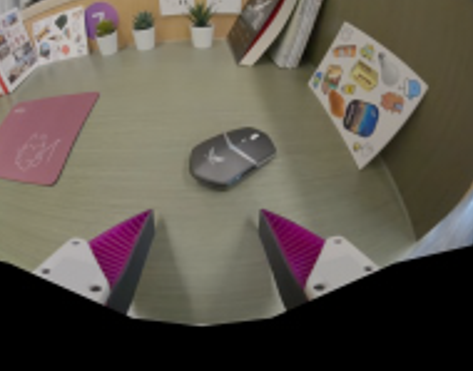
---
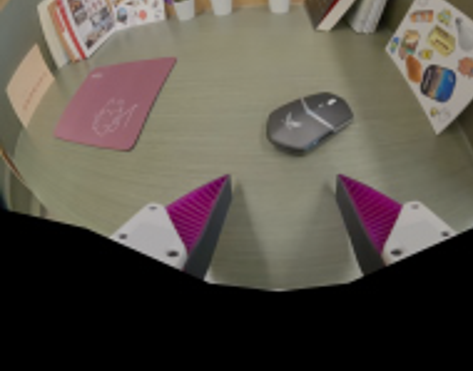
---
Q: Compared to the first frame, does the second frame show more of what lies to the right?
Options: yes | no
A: no
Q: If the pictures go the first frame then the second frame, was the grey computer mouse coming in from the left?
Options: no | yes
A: yes
